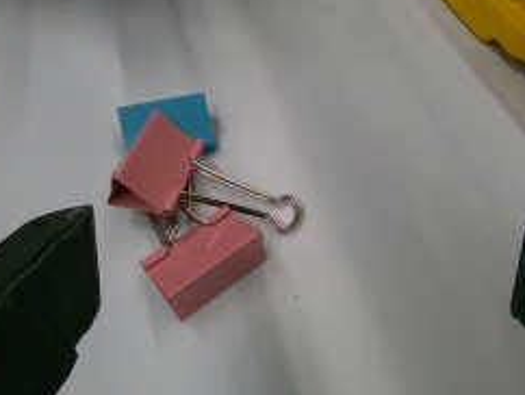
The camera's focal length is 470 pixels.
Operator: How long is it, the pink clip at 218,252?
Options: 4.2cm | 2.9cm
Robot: 4.2cm
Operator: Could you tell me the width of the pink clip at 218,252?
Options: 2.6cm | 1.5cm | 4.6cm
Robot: 2.6cm
